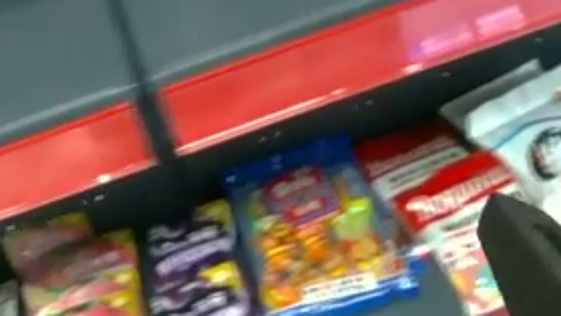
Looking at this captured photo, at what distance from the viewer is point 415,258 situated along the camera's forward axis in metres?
0.749

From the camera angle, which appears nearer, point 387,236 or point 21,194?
point 21,194

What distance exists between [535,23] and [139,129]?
9.26 inches

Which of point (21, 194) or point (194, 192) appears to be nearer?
point (21, 194)

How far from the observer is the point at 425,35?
0.404 metres

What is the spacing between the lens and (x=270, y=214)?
78.3 centimetres

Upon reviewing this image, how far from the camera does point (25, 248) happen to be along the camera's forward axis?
809mm

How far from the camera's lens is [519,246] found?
0.117 meters

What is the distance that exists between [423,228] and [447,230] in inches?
0.98

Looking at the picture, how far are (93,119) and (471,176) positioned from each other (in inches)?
20.12

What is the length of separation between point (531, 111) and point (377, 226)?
0.227 m

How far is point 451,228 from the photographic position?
742mm

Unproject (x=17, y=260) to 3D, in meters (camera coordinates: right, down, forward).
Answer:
(-0.340, 0.131, 0.808)

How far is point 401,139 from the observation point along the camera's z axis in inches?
34.29

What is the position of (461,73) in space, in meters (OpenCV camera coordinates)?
(0.222, -0.101, 0.897)

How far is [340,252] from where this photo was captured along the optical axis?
2.429ft

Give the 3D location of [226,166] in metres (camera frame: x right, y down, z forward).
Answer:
(-0.070, 0.012, 0.835)

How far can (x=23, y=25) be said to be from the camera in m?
0.451

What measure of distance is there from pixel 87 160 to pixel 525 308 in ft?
1.005

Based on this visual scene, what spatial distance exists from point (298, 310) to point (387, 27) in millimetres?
387
